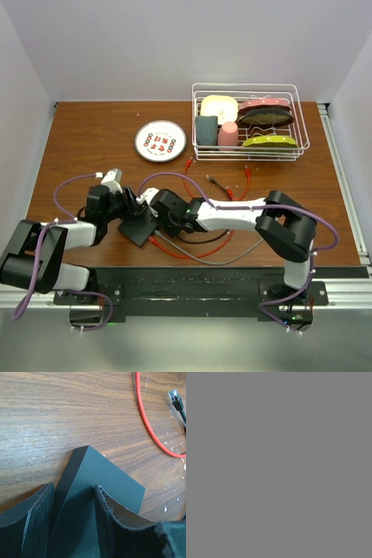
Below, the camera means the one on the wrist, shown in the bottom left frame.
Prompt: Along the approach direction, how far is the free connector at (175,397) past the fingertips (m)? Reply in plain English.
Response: The free connector at (175,397) lies ahead of the gripper tips, along the gripper axis, by 0.189 m.

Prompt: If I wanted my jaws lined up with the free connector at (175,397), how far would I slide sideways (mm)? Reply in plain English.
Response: The left-right offset of the free connector at (175,397) with respect to the end effector is 172 mm right.

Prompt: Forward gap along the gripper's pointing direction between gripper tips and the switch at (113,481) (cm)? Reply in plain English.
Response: The axial distance from the jaws to the switch at (113,481) is 1.5 cm.

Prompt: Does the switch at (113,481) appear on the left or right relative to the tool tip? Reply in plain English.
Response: With respect to the fingers, the switch at (113,481) is located on the right.

